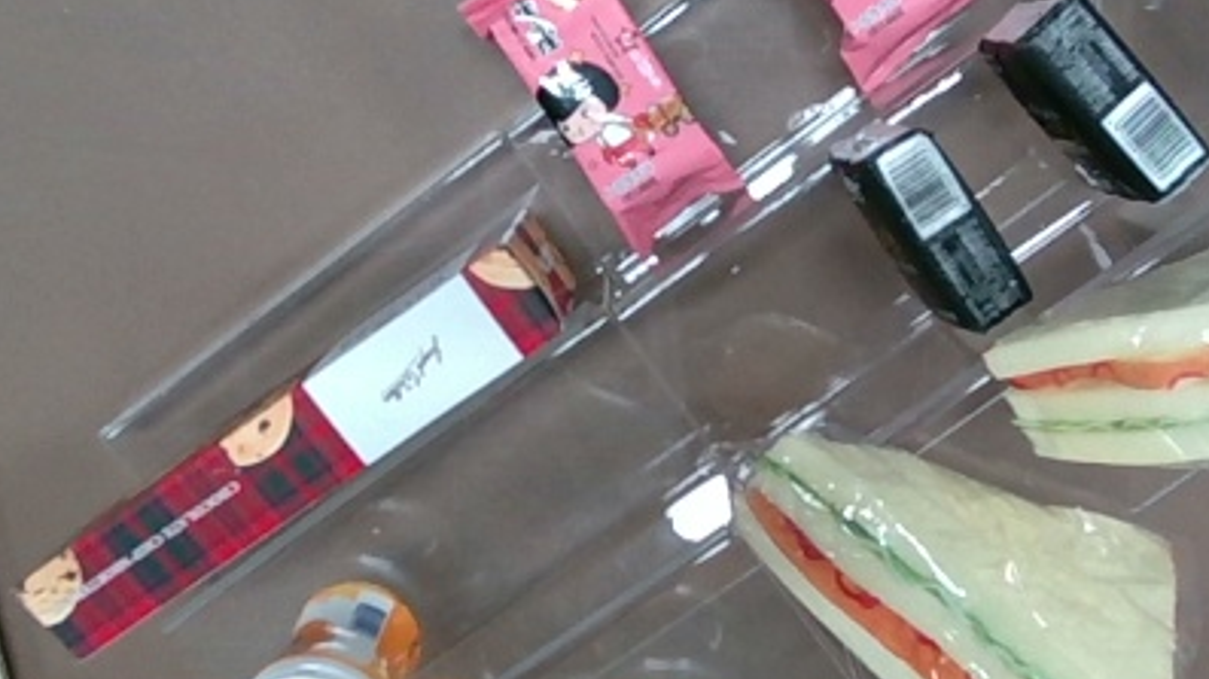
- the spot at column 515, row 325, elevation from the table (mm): 111
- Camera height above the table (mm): 531
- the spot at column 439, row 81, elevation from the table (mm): 0
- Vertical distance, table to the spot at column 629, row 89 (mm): 67
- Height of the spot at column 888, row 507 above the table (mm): 194
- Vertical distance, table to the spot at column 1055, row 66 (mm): 144
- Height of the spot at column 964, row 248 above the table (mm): 143
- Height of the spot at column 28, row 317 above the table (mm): 0
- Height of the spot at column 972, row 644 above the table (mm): 218
